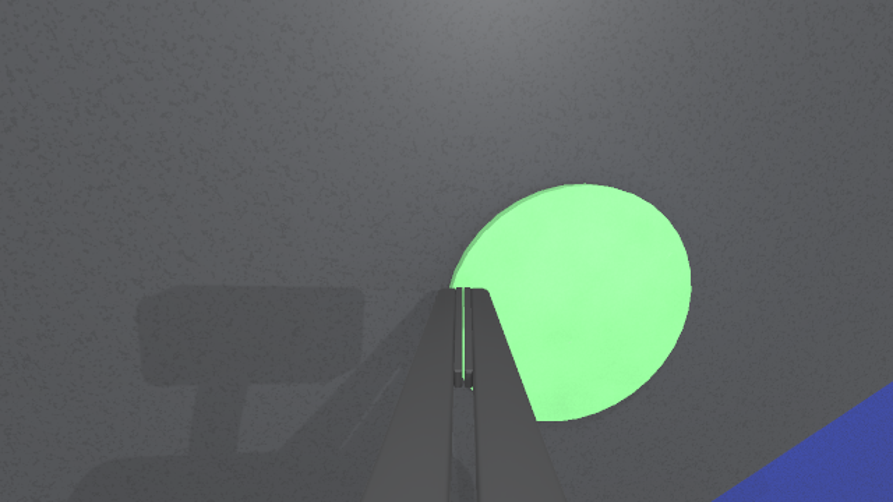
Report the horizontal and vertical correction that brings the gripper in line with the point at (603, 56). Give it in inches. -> right: 1.6 in, up: 2.6 in
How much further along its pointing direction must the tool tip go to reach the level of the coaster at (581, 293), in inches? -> about 0.4 in
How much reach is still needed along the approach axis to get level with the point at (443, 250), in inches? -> about 0.4 in
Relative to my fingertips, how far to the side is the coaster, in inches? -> right: 1.6 in
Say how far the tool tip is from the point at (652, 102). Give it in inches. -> about 3.3 in
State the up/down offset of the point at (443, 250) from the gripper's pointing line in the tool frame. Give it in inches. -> up: 0.4 in
